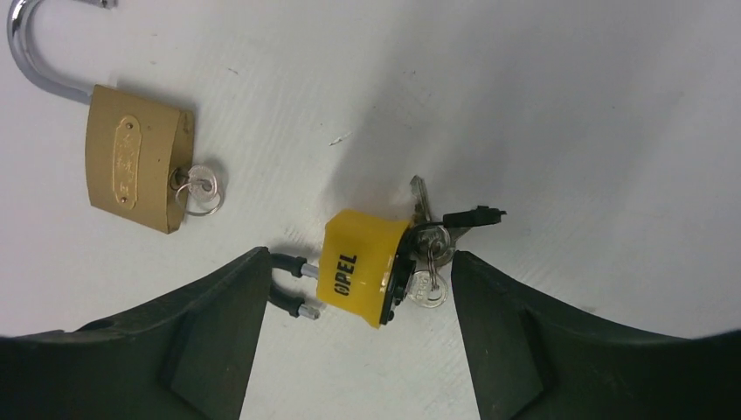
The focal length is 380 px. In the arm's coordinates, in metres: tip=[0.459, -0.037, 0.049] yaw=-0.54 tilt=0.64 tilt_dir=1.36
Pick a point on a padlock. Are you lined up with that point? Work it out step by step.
Padlock: at (140, 129)
Where the gripper would land, going straight down: (366, 245)
Gap right in the picture ~ -0.117 m
Gap up in the picture ~ 0.045 m
Picture right, in the arm's axes = (cos(yaw), sin(yaw)) = (cos(-0.54), sin(-0.54)) = (0.858, -0.514)
Picture up, in the arm's axes = (-sin(yaw), cos(yaw)) = (0.514, 0.858)
Move = gap right * picture right + gap up * picture up = -0.117 * (0.858, -0.514) + 0.045 * (0.514, 0.858) = (-0.077, 0.099) m
New position = tip + move = (0.459, -0.037) + (-0.077, 0.099) = (0.382, 0.062) m
Length of the move = sqrt((-0.077)**2 + 0.099**2) = 0.125 m
Lined up (within 0.02 m)? 0.125 >= 0.02, so no
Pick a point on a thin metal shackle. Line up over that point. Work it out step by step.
Thin metal shackle: at (24, 52)
Where the gripper would land, going straight down: (366, 245)
Gap right in the picture ~ -0.200 m
Gap up in the picture ~ 0.084 m
Picture right, in the arm's axes = (cos(yaw), sin(yaw)) = (cos(-0.54), sin(-0.54)) = (0.858, -0.514)
Picture up, in the arm's axes = (-sin(yaw), cos(yaw)) = (0.514, 0.858)
Move = gap right * picture right + gap up * picture up = -0.200 * (0.858, -0.514) + 0.084 * (0.514, 0.858) = (-0.128, 0.175) m
New position = tip + move = (0.459, -0.037) + (-0.128, 0.175) = (0.331, 0.138) m
Length of the move = sqrt((-0.128)**2 + 0.175**2) = 0.217 m
Lined up to begin with (within 0.02 m)? 0.217 >= 0.02, so no
